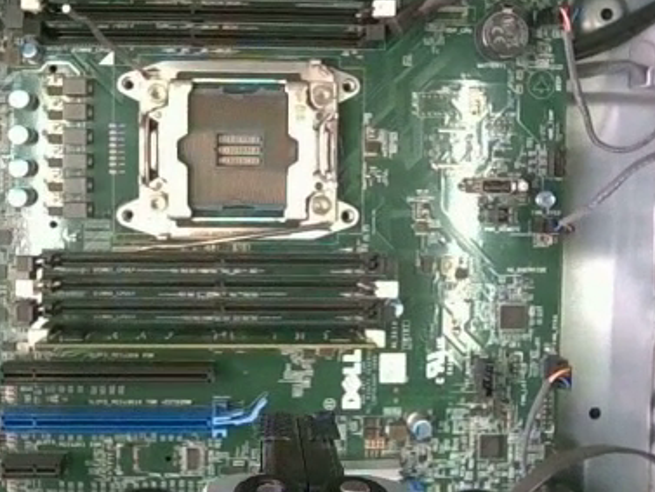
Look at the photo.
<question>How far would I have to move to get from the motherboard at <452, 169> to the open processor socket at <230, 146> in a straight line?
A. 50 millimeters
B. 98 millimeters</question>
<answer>B.</answer>
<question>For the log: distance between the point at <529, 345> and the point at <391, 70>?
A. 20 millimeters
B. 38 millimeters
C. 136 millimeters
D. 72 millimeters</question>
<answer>C.</answer>
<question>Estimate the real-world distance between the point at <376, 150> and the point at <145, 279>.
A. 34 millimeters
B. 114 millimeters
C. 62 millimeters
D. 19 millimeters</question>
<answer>B.</answer>
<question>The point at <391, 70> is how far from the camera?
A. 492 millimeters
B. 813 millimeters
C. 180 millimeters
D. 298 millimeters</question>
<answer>D.</answer>
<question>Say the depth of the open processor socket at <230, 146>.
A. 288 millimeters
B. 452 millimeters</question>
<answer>A.</answer>
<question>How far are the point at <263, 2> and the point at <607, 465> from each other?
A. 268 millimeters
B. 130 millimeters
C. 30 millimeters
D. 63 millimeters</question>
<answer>A.</answer>
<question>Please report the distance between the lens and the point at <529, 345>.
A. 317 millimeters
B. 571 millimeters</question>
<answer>A.</answer>
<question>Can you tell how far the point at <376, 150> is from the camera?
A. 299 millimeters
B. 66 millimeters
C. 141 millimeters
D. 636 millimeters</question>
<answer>A.</answer>
